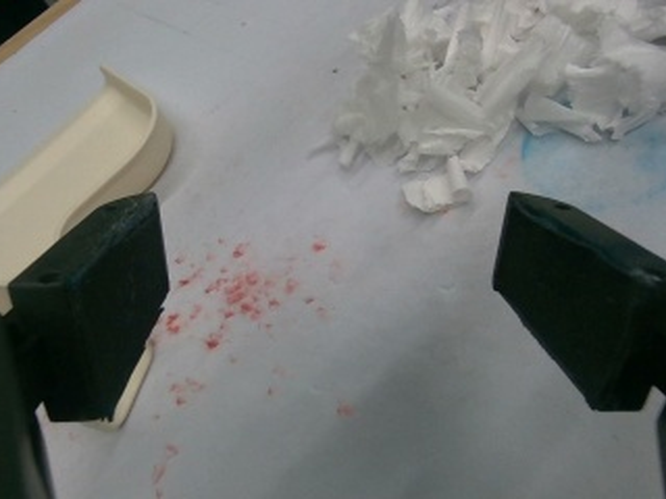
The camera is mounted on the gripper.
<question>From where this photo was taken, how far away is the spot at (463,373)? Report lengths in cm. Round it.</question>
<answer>The depth is 13 centimeters.</answer>
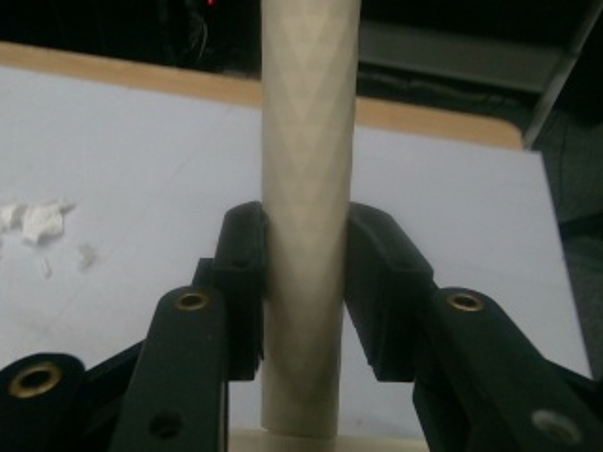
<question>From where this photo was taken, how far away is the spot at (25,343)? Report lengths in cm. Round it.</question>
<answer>The depth is 21 centimeters.</answer>
